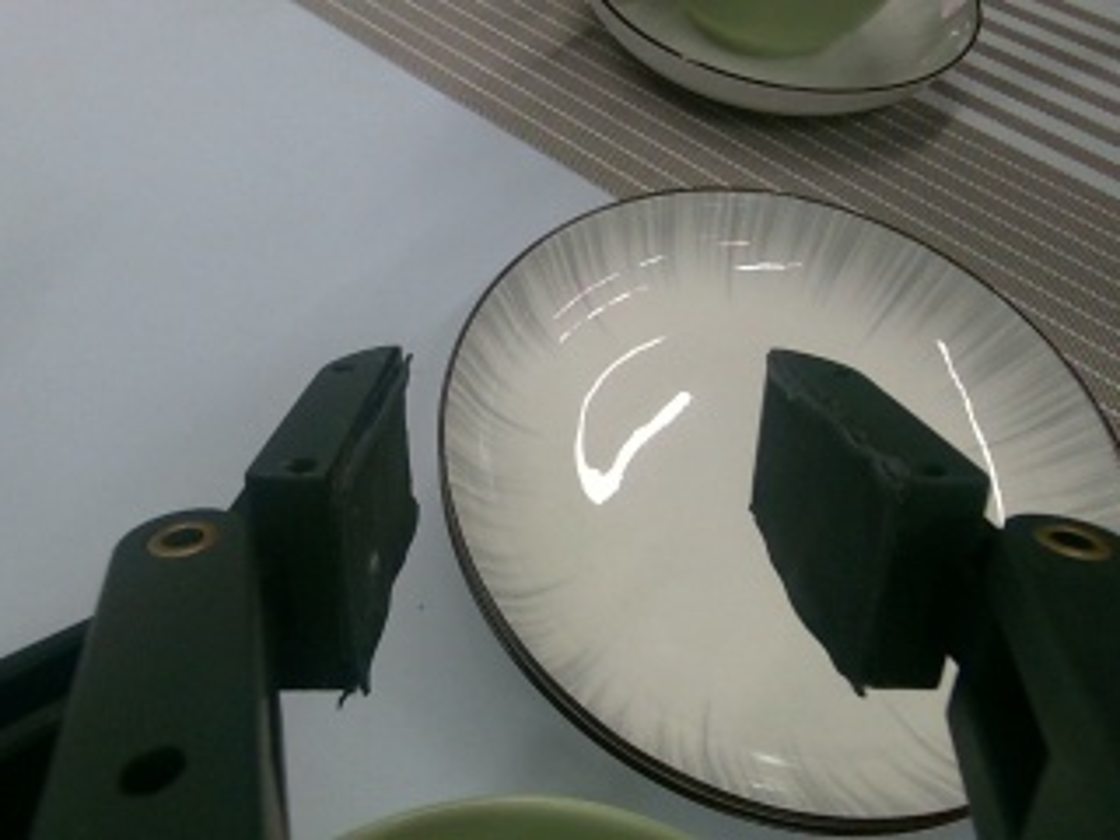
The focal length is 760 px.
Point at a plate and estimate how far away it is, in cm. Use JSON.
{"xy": [876, 64], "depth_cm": 33.7}
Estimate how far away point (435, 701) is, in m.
0.193
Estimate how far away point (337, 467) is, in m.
0.080
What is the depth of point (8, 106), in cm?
29.9
